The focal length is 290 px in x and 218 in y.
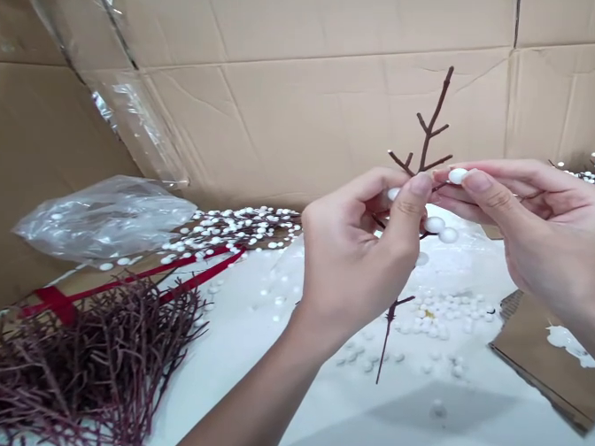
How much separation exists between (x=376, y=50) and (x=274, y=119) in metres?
0.275

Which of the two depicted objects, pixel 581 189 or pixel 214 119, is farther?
pixel 214 119

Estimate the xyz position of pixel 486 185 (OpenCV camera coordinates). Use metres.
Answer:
(0.089, -0.022, 0.119)

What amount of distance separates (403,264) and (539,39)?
633 millimetres

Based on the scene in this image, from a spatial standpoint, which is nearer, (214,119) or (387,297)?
(387,297)

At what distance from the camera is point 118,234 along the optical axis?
0.641 meters

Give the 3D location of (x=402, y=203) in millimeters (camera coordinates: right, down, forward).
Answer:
(50, -12, 136)

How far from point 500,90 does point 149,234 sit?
2.510 ft

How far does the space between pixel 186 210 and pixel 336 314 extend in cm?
59.4

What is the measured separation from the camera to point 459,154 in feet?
1.767

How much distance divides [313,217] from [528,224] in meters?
0.101

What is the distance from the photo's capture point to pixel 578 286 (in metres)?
0.105

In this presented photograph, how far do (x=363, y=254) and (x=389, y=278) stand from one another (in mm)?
19

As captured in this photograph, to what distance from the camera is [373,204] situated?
6.58 inches

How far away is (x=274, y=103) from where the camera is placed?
0.594 metres

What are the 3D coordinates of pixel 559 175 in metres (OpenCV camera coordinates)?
(0.126, -0.028, 0.106)

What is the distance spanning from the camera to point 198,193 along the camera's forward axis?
2.716 feet

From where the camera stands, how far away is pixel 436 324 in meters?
0.351

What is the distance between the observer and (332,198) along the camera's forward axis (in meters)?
0.137

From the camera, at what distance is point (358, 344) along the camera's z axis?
14.50 inches
